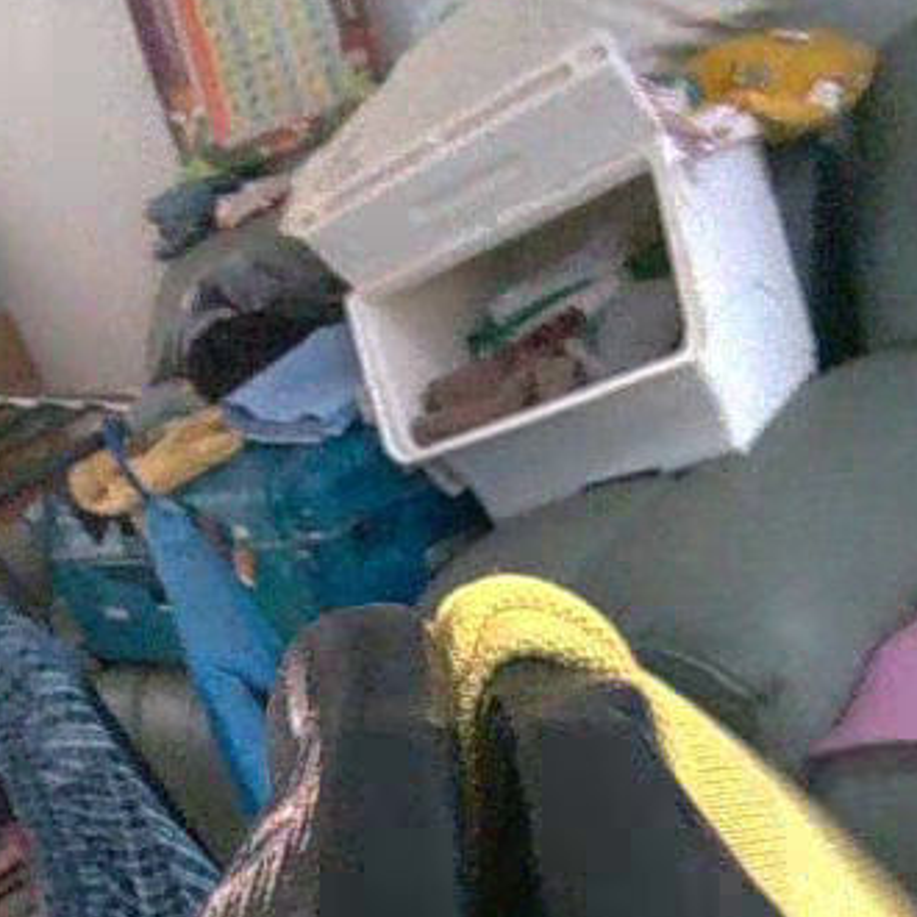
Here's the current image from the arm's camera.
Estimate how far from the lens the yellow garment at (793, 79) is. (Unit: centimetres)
The depth is 115.6 centimetres.
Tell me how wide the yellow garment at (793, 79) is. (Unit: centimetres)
Around 11.4 centimetres, I'd say.
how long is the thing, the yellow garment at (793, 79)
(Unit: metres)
Probably 0.171 metres.
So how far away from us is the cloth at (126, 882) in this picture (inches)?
It's 31.6 inches away.
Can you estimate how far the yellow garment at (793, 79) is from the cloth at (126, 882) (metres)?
Approximately 1.020 metres.
